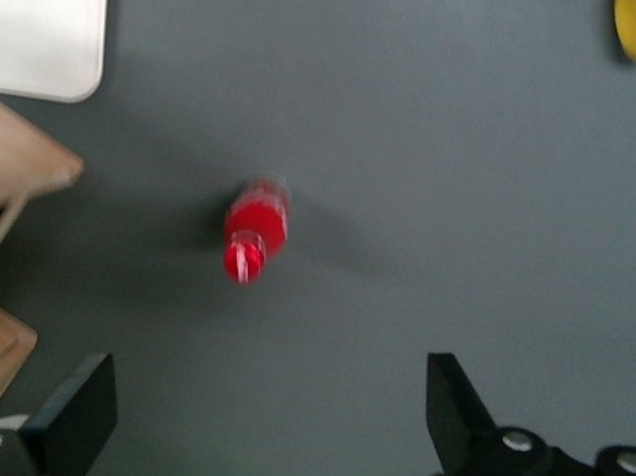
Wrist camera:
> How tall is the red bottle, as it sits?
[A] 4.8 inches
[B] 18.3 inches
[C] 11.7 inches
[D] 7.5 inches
[D]
